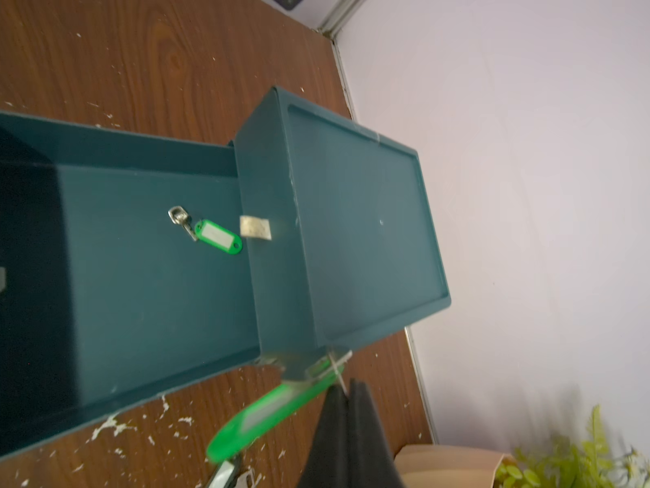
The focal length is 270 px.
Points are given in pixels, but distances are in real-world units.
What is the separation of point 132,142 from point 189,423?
0.952 ft

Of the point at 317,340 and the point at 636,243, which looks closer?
the point at 317,340

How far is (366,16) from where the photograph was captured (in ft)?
1.930

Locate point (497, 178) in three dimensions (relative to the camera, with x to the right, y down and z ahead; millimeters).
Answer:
(294, -104, 457)

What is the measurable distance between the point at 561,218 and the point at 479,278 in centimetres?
15.0

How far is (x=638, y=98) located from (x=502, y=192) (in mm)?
184

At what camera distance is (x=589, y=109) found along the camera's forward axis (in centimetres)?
37.4

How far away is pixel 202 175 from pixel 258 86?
0.320m

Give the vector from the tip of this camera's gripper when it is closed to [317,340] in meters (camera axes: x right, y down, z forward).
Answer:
(-0.012, 0.002, 0.067)

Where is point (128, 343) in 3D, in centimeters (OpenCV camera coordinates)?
(-17.8, 8.4, 25.2)

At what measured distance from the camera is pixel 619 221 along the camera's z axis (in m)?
0.365

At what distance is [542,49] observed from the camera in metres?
0.401

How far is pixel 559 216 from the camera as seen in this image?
407 millimetres

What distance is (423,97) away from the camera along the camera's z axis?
52.6 cm

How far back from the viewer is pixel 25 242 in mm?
226

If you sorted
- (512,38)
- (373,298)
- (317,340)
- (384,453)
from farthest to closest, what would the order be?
(512,38) → (373,298) → (317,340) → (384,453)

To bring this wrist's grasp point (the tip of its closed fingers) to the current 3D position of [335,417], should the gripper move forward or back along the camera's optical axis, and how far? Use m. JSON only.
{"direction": "back", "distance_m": 0.020}

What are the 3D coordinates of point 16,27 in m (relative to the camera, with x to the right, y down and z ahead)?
(-0.336, -0.219, 0.307)

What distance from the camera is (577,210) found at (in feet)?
1.288

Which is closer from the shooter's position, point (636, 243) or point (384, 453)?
point (384, 453)

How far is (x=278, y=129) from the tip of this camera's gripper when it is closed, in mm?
152

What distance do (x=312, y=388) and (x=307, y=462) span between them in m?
0.034

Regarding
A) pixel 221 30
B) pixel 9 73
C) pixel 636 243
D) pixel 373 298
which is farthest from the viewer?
pixel 221 30

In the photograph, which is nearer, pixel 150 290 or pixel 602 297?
pixel 150 290

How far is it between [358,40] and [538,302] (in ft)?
1.978

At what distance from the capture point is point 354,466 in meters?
0.061

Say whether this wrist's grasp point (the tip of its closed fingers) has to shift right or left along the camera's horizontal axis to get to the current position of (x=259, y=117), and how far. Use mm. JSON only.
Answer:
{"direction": "left", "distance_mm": 54}
